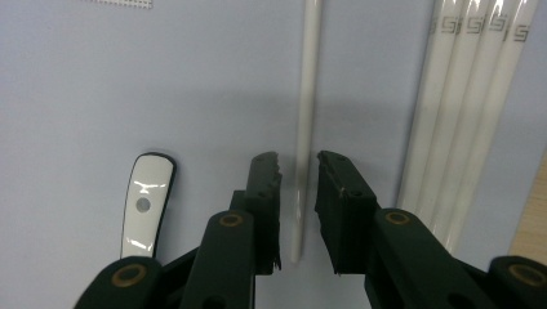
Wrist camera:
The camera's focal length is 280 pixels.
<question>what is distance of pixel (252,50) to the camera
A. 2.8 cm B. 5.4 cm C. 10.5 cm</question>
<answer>C. 10.5 cm</answer>
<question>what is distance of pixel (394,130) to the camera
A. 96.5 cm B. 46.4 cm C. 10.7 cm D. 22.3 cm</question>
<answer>C. 10.7 cm</answer>
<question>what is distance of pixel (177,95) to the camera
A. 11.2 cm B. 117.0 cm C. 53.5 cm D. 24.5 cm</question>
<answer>A. 11.2 cm</answer>
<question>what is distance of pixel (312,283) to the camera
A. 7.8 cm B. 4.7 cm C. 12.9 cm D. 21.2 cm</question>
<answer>C. 12.9 cm</answer>
